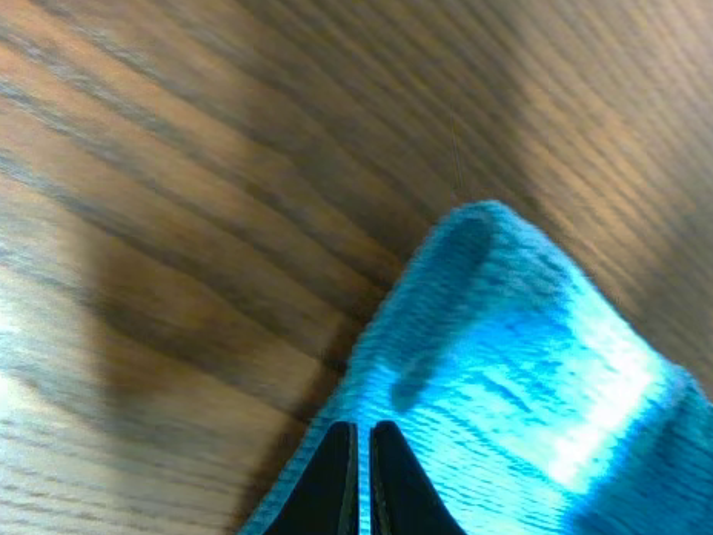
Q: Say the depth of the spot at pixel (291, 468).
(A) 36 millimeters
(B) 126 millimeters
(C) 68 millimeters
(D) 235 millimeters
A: (B) 126 millimeters
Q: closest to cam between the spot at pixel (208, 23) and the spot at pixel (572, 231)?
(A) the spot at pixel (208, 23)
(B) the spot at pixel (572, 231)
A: (A) the spot at pixel (208, 23)
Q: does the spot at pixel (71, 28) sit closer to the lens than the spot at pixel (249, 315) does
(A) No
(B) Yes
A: (B) Yes
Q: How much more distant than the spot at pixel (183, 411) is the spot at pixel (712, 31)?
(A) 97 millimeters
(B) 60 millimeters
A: (B) 60 millimeters
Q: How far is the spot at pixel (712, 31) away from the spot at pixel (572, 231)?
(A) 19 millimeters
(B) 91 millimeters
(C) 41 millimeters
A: (B) 91 millimeters
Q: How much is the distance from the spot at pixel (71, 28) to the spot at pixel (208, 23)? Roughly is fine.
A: 25 millimeters
